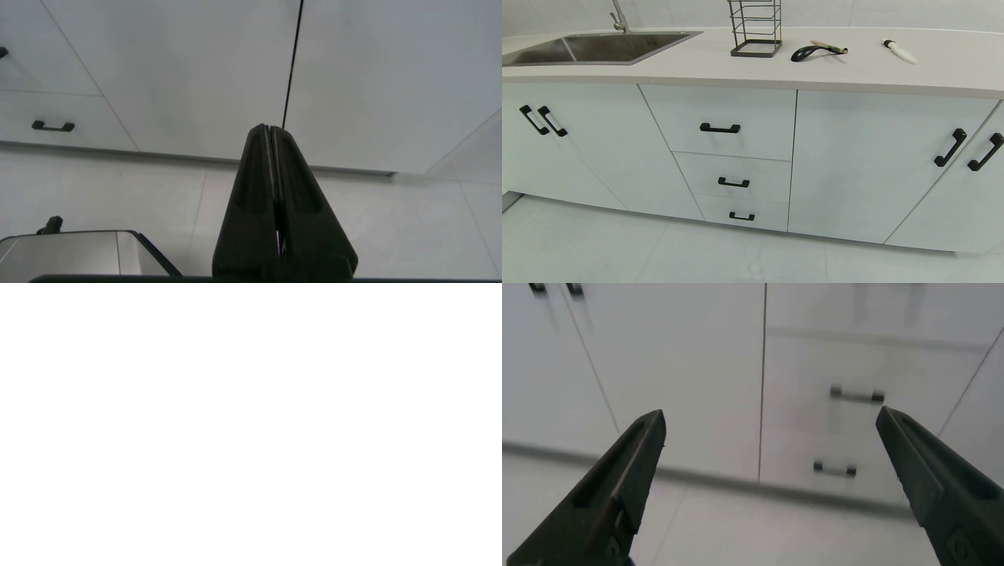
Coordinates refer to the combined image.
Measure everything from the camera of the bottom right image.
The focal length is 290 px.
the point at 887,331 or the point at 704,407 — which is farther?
the point at 704,407

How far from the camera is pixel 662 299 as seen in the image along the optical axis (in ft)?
1.65

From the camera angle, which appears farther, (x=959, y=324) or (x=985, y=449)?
(x=985, y=449)

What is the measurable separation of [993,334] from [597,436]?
880 mm

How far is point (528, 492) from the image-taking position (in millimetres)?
844

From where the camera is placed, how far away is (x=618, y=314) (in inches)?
21.00

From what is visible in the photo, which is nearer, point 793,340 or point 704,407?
point 793,340

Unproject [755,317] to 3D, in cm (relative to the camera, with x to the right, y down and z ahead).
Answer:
(0.5, -18.0, 49.2)

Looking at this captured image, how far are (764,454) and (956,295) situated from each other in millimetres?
473

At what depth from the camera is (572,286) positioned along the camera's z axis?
1.650ft

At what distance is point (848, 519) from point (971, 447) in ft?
1.21

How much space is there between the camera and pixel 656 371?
60.2 cm

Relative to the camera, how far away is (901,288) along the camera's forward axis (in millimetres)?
425

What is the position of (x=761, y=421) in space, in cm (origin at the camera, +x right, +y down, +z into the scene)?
(2.0, -0.7, 63.8)

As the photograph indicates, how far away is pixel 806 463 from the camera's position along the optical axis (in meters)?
0.70

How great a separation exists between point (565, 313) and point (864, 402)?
0.60 meters

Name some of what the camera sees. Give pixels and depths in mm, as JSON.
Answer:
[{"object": "pale floor", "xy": [726, 533], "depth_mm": 774}]

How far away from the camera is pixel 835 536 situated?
78.2 centimetres
